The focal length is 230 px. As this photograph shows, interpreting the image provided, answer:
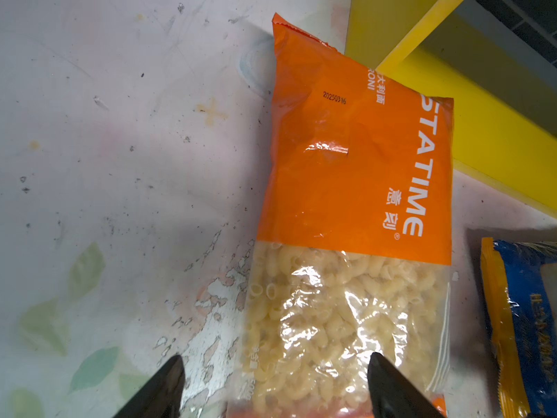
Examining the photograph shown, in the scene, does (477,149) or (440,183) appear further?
(477,149)

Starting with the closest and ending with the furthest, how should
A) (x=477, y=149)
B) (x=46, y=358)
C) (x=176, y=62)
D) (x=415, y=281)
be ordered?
(x=46, y=358)
(x=415, y=281)
(x=176, y=62)
(x=477, y=149)

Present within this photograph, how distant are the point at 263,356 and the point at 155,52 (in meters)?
0.22

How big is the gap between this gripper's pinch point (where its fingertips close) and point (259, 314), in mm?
46

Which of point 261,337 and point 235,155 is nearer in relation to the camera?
point 261,337

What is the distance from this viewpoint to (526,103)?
35.4 centimetres

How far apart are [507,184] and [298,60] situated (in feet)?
1.02

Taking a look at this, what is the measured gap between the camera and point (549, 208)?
0.33 metres

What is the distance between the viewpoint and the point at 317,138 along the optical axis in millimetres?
148

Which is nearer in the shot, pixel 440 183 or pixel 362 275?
pixel 362 275

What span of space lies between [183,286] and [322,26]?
0.868 feet

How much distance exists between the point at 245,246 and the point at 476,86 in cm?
35.3

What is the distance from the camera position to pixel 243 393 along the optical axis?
154mm

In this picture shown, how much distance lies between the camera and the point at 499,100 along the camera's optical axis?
0.33 metres

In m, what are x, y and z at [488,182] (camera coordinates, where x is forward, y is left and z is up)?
(0.296, -0.258, 0.030)

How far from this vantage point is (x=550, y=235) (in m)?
0.33

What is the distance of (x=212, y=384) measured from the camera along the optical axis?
0.15 metres

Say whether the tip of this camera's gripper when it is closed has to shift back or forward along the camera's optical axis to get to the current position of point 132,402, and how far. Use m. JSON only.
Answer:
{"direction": "back", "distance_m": 0.025}

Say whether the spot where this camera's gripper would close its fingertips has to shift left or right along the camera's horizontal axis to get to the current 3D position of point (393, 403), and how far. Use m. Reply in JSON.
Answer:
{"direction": "right", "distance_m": 0.038}

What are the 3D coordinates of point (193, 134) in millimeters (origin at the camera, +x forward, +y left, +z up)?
(182, 66, 52)

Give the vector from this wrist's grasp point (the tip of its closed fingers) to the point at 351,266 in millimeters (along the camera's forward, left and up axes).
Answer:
(59, -49, 23)

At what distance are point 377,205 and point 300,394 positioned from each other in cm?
11.9

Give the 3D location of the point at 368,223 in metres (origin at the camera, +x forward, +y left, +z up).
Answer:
(0.154, -0.059, -0.010)

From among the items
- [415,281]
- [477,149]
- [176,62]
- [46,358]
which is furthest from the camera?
[477,149]

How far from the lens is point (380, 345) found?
151 mm

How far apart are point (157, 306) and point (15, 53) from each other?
0.574 ft

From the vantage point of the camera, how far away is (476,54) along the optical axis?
32.9cm
